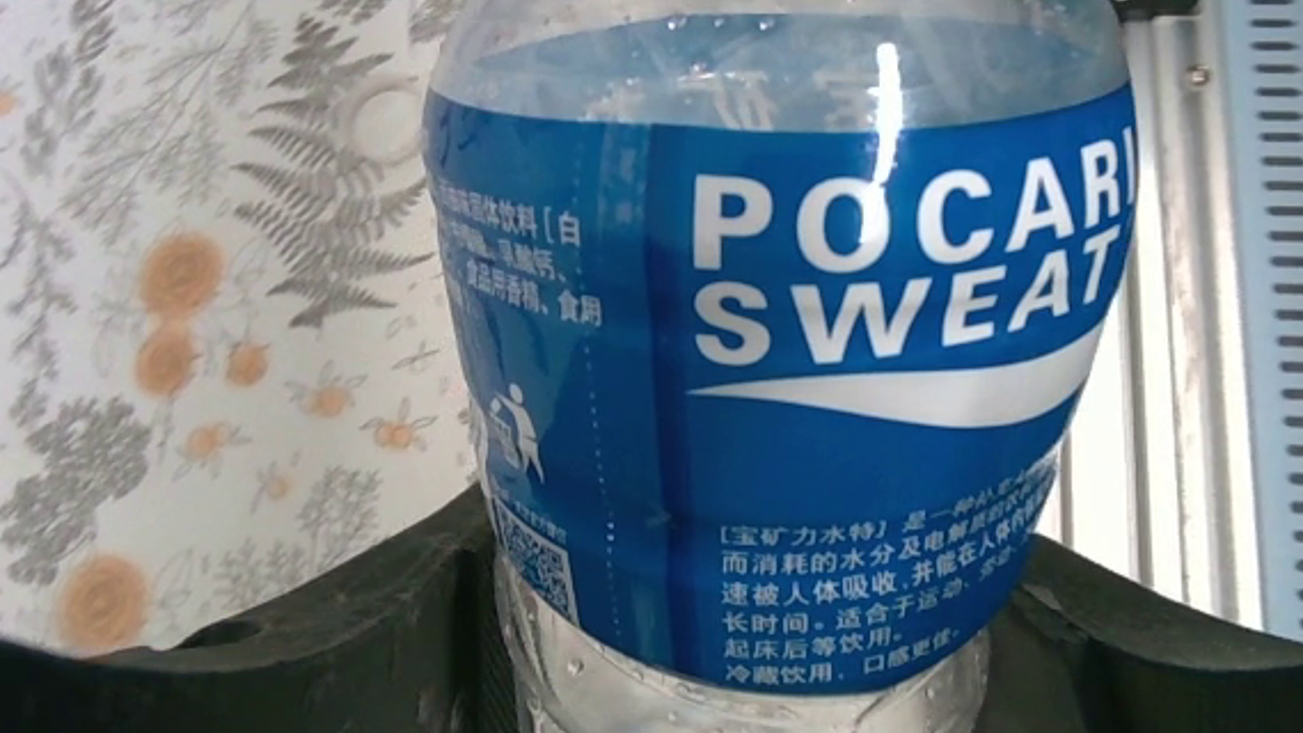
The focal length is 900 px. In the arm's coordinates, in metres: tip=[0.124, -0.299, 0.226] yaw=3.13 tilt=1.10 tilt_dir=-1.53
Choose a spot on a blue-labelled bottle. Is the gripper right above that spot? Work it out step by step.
Blue-labelled bottle: at (779, 310)
Going straight down, the gripper lands at: (731, 467)
Gap right in the image ≈ 0.014 m
Gap up in the image ≈ 0.000 m
Image right, in the arm's axes = (cos(yaw), sin(yaw)) = (cos(3.13), sin(3.13)) = (-1.000, 0.012)
Image up, in the arm's axes = (-sin(yaw), cos(yaw)) = (-0.012, -1.000)
Move = gap right × image right + gap up × image up = 0.014 × (-1.000, 0.012) + 0.000 × (-0.012, -1.000) = (-0.014, 0.000) m
New position = tip + move = (0.124, -0.299) + (-0.014, 0.000) = (0.110, -0.299) m
Distance to move = √((-0.014)² + 0.000²) = 0.014 m
Lined up (within 0.02 m)? 0.014 < 0.02, so yes
